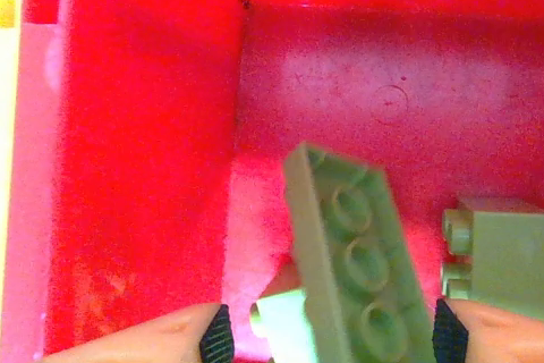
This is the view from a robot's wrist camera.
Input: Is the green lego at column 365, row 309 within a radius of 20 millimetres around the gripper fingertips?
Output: yes
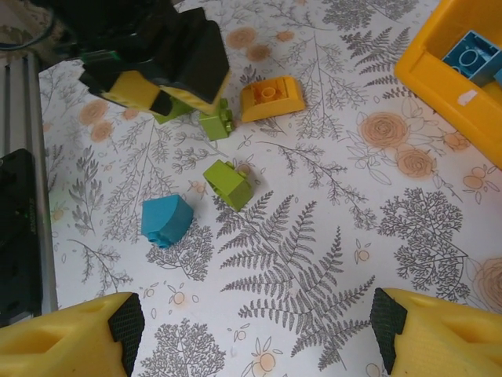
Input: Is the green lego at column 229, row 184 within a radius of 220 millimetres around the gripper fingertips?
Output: yes
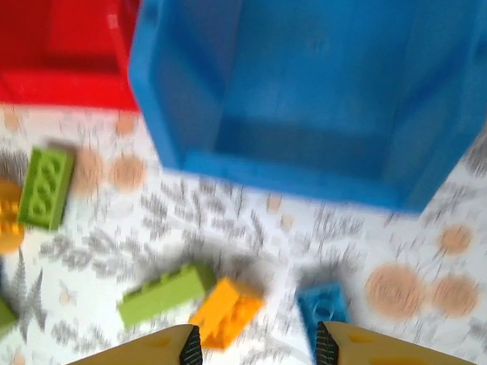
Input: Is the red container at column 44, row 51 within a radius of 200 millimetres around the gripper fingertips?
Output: no
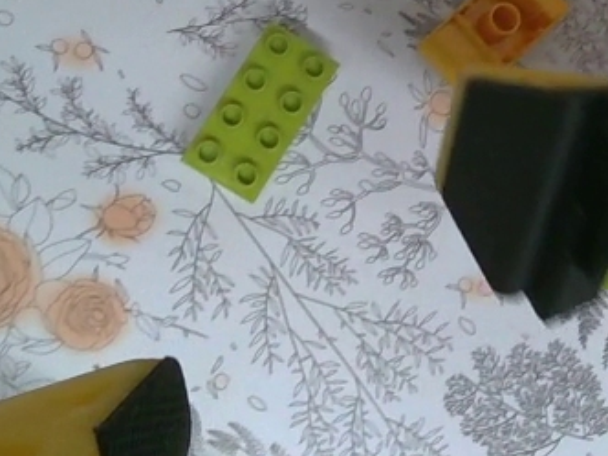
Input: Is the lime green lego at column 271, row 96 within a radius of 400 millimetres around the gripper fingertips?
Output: yes
